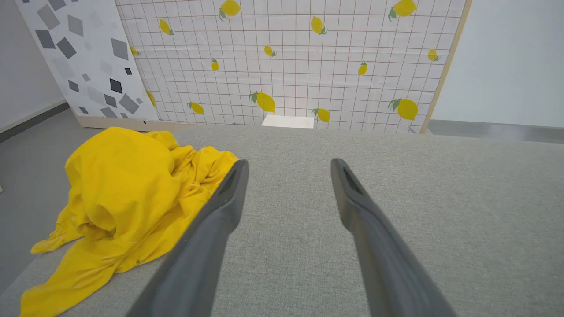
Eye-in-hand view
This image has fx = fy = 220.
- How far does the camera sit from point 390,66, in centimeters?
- About 78.8 cm.
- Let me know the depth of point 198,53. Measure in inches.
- About 34.3 in.
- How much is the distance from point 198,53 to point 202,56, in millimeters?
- About 16 mm.
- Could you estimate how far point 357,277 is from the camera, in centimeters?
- About 19.6 cm.
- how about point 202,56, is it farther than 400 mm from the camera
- Yes.
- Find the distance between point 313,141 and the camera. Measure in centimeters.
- About 39.6 cm.
